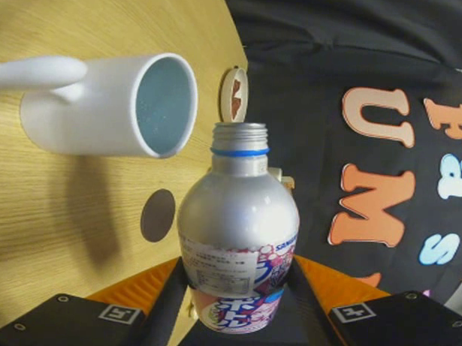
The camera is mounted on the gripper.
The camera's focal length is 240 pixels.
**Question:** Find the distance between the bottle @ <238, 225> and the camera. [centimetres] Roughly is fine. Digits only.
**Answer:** 11

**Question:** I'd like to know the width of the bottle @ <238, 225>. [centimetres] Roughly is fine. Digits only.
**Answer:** 6

